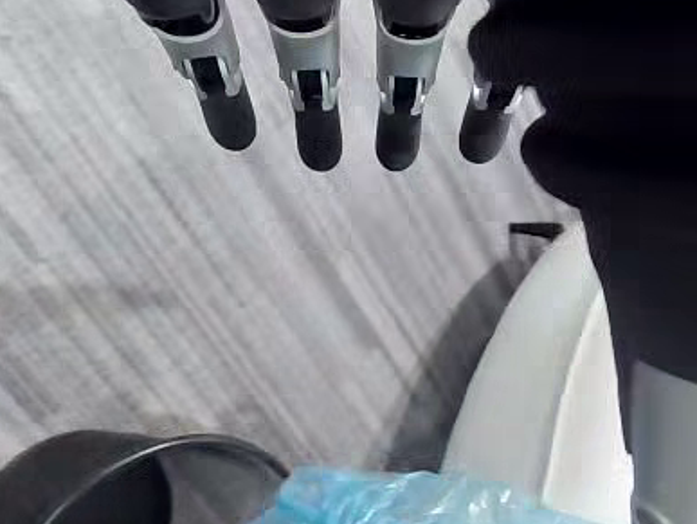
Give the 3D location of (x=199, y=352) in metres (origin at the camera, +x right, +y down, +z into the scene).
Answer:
(-0.152, 0.092, 0.597)

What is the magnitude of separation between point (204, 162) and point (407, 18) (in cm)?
53.4

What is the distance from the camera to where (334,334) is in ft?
2.274

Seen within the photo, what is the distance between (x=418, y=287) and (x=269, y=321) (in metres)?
0.241

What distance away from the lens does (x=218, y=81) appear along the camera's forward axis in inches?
5.64

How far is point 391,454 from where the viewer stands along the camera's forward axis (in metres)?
0.731

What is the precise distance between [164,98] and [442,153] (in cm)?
41.7

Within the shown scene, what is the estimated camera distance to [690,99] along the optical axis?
0.049 metres

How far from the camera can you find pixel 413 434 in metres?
0.756

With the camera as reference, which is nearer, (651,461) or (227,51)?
(651,461)

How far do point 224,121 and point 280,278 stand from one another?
502mm

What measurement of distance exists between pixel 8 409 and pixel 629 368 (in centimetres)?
54.9

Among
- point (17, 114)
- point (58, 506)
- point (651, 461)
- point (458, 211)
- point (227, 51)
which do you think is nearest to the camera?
point (651, 461)

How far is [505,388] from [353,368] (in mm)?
192

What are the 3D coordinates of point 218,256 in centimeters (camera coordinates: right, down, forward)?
(-13.8, -0.7, 61.5)

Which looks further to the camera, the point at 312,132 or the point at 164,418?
the point at 164,418

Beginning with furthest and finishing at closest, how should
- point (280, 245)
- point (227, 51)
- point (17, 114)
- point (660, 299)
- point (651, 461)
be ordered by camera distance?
point (280, 245) → point (17, 114) → point (227, 51) → point (651, 461) → point (660, 299)

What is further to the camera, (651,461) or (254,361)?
(254,361)

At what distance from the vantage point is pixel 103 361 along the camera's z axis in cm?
54.8

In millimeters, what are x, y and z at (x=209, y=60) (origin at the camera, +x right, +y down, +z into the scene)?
(-33, -48, 134)

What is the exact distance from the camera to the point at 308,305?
675mm

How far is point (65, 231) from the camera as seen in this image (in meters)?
0.537

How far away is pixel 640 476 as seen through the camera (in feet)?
0.316
